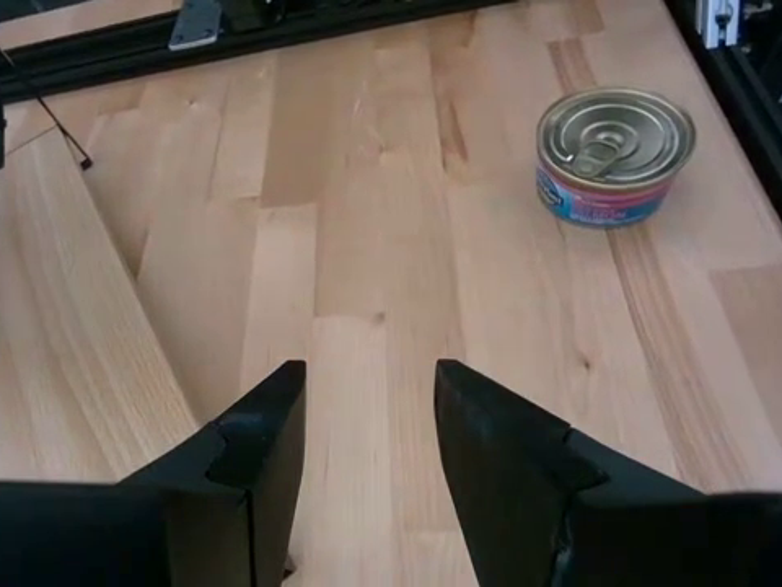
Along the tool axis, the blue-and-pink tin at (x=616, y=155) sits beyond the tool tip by 22.0 centimetres.
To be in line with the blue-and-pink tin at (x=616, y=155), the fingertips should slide 16.3 centimetres right.
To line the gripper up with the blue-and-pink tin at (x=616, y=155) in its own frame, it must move 3.0 centimetres up.
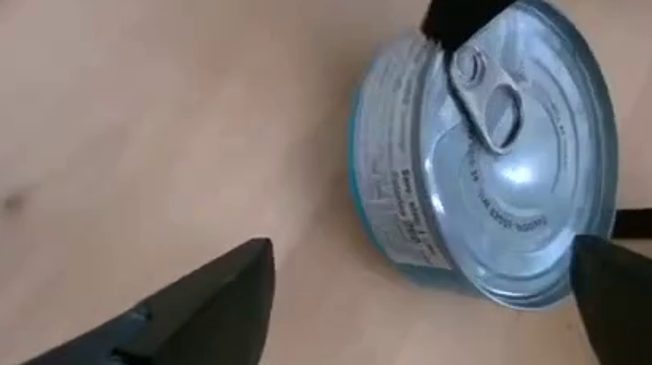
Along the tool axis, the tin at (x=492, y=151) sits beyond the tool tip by 3.2 centimetres.
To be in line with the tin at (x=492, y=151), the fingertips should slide 2.1 centimetres right.
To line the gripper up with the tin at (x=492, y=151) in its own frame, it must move 1.4 centimetres up.
